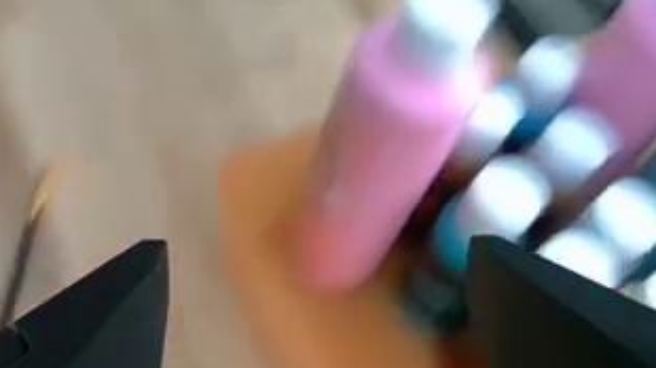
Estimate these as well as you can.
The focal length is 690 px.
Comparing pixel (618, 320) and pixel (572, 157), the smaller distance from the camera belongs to pixel (618, 320).
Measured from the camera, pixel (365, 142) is 24.9 centimeters away.
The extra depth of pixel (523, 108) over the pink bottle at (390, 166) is 6.8 centimeters.
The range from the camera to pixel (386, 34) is 23.9 centimeters.
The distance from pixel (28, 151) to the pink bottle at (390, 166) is 20.0 centimeters.
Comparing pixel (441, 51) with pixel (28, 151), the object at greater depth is pixel (28, 151).
